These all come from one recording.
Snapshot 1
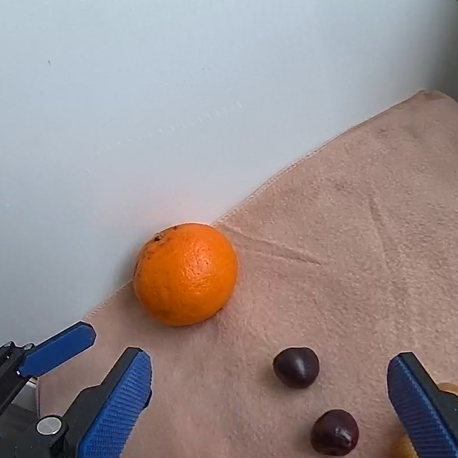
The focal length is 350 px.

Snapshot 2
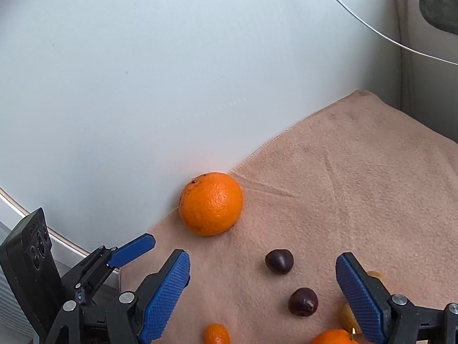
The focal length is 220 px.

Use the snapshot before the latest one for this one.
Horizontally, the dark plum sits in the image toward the right.
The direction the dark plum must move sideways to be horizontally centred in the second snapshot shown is left.
